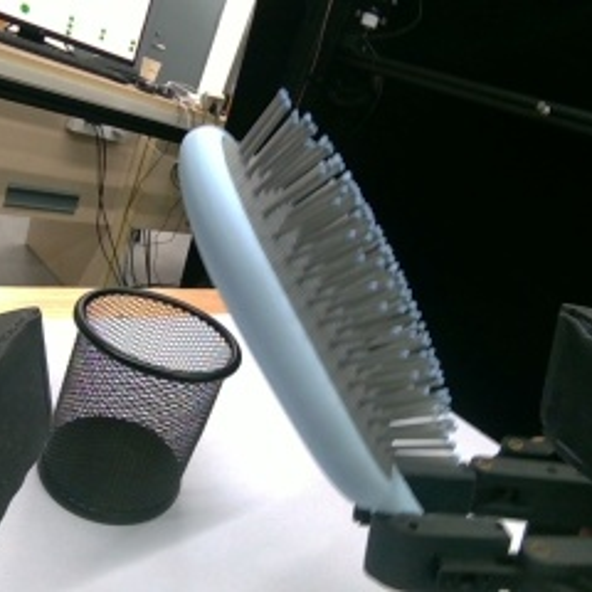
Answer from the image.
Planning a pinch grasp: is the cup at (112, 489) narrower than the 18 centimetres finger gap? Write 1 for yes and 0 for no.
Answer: 1
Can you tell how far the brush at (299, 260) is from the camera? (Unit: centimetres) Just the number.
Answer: 14.0
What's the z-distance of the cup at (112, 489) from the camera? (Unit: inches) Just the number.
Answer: 10.6
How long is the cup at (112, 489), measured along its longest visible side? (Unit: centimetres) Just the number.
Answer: 12.4
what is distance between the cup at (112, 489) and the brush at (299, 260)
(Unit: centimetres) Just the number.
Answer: 18.7
